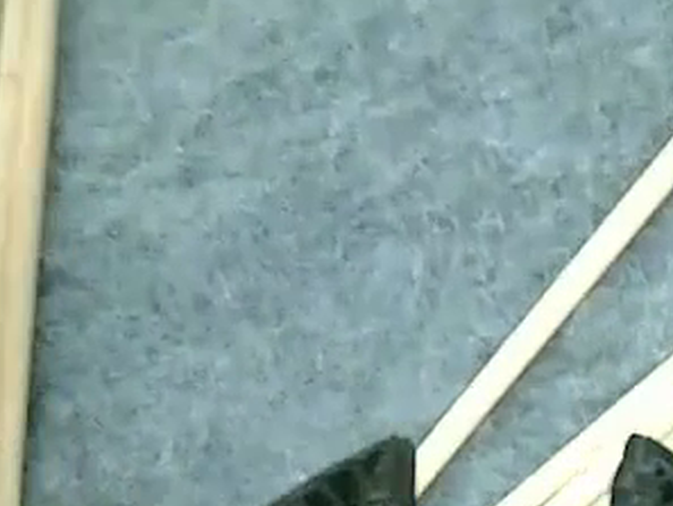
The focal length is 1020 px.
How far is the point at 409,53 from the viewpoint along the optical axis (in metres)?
0.19

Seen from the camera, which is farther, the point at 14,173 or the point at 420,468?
the point at 14,173

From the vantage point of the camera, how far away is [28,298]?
8.26 inches

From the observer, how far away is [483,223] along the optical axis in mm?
186

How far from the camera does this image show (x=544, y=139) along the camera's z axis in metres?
0.18

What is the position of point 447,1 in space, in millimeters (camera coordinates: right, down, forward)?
(20, -46, 188)

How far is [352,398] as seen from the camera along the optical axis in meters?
0.19

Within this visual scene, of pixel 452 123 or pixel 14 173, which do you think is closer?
pixel 452 123

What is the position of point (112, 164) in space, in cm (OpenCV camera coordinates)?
(-4.3, -1.7, 20.7)

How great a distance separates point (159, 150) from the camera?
204 millimetres

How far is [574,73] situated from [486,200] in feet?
0.09

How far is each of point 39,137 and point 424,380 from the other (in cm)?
8.8

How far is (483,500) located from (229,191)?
0.08 meters

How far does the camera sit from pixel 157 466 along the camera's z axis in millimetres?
205

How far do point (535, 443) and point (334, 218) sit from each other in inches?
2.22

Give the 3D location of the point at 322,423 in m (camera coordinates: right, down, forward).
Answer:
(-0.003, 0.032, 0.196)

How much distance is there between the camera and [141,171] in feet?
0.67

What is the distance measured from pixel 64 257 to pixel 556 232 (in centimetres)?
9.7

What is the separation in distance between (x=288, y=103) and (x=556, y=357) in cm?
6.9

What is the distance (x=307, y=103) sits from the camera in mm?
196
